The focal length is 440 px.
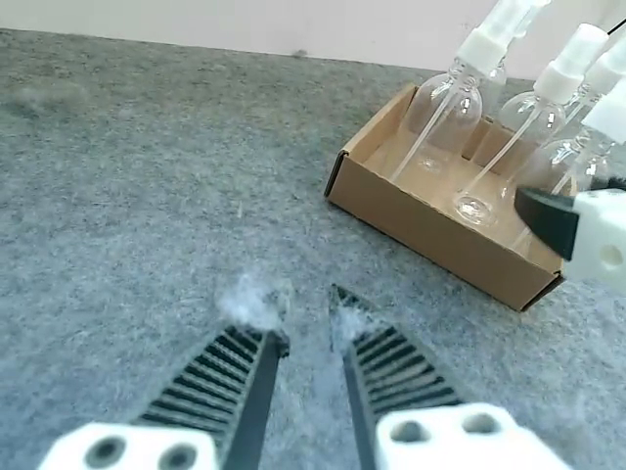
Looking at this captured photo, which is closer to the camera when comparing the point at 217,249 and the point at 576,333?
the point at 217,249

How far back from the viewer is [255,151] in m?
0.33

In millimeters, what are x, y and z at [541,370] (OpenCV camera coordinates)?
(128, 77, 249)

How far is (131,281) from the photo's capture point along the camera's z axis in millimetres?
223

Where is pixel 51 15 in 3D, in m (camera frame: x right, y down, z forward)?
(-0.216, -0.180, 0.362)

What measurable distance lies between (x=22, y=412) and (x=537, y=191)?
0.25 metres

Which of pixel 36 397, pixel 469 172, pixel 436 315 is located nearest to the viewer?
pixel 36 397

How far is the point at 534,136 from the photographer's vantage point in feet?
1.14

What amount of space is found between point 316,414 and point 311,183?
6.47 inches

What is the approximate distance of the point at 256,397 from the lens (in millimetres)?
99

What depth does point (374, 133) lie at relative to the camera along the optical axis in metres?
0.32

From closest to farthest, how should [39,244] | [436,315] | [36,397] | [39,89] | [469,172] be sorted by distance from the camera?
[36,397] → [39,244] → [436,315] → [39,89] → [469,172]

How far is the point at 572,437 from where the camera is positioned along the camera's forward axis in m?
0.22

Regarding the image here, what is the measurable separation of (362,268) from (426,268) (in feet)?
0.15

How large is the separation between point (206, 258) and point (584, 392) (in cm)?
22.3

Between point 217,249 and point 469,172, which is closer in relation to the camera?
point 217,249

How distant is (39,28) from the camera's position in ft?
1.20

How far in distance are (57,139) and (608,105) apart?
312 mm

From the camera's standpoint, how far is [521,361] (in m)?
0.25

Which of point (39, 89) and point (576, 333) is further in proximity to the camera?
point (39, 89)

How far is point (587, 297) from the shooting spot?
0.993ft

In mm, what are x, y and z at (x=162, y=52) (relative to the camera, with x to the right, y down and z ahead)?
(-133, -160, 392)

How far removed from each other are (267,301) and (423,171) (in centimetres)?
26.7
